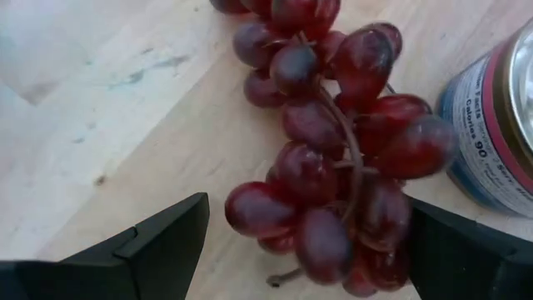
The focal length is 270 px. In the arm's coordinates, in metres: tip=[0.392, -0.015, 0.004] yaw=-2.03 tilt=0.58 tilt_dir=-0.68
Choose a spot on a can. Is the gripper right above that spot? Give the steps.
Can: pixel (495, 125)
Going straight down, the gripper lands at: (293, 199)
Gap right in the image ≈ 0.071 m
Gap up in the image ≈ 0.025 m
Image right, in the arm's axes = (cos(yaw), sin(yaw)) = (cos(-2.03), sin(-2.03)) = (-0.443, -0.896)
Image up, in the arm's axes = (-sin(yaw), cos(yaw)) = (0.896, -0.443)
Move = gap right × image right + gap up × image up = 0.071 × (-0.443, -0.896) + 0.025 × (0.896, -0.443) = (-0.009, -0.075) m
New position = tip + move = (0.392, -0.015) + (-0.009, -0.075) = (0.383, -0.090) m
Distance to move = √((-0.009)² + (-0.075)²) = 0.076 m
Lined up (within 0.02 m)? 0.076 ≥ 0.02, so no
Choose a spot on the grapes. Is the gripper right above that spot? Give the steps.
Grapes: pixel (334, 183)
Going straight down, the gripper lands at: (293, 199)
Gap right in the image ≈ 0.008 m
Gap up in the image ≈ 0.004 m
Image right, in the arm's axes = (cos(yaw), sin(yaw)) = (cos(-2.03), sin(-2.03)) = (-0.443, -0.896)
Image up, in the arm's axes = (-sin(yaw), cos(yaw)) = (0.896, -0.443)
Move = gap right × image right + gap up × image up = 0.008 × (-0.443, -0.896) + 0.004 × (0.896, -0.443) = (0.000, -0.009) m
New position = tip + move = (0.392, -0.015) + (0.000, -0.009) = (0.392, -0.024) m
Distance to move = √(0.000² + (-0.009)²) = 0.009 m
Lined up (within 0.02 m)? 0.009 < 0.02, so yes
